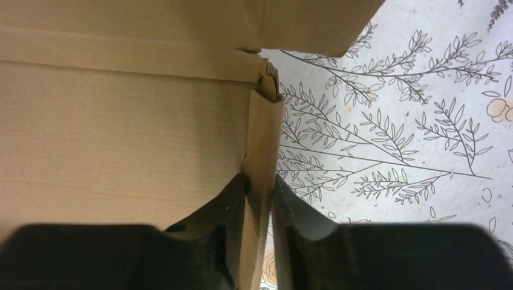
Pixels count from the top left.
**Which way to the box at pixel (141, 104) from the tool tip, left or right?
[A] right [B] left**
[B] left

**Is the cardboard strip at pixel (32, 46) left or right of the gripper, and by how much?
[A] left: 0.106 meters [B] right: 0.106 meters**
[A] left: 0.106 meters

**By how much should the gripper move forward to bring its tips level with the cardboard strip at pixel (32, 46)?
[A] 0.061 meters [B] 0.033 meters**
[B] 0.033 meters

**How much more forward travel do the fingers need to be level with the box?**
0.021 meters.

